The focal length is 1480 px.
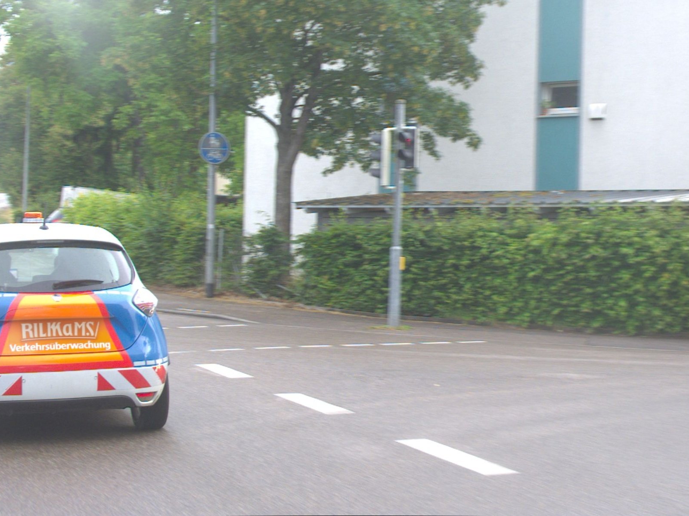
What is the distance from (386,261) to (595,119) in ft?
23.5

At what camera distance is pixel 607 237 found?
23138mm

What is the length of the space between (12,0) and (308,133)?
29.9 metres

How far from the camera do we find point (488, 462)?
32.1ft

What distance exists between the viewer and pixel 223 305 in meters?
25.8

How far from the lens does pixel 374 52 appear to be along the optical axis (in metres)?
29.4

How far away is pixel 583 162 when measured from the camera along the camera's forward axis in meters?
30.1

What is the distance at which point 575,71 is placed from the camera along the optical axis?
99.3ft

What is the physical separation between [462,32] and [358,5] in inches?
111

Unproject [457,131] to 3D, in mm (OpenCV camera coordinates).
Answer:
(2052, -2272, 26737)

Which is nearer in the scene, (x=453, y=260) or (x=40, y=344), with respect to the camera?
(x=40, y=344)

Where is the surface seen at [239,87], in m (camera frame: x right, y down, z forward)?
(-1.97, -3.18, 27.74)

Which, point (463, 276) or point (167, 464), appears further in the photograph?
point (463, 276)

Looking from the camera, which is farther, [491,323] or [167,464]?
[491,323]

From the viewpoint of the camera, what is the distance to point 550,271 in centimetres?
2328

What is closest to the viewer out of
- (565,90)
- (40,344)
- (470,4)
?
(40,344)

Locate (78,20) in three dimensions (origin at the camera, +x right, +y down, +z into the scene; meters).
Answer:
(-9.55, -8.47, 52.95)

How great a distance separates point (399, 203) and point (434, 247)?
9.27ft

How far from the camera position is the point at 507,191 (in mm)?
31167

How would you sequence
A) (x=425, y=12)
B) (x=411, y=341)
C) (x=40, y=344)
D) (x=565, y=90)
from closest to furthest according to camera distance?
(x=40, y=344) < (x=411, y=341) < (x=425, y=12) < (x=565, y=90)

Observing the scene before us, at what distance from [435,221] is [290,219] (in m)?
4.59

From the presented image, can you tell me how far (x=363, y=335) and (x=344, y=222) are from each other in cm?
700

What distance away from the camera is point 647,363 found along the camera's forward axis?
18.1 m
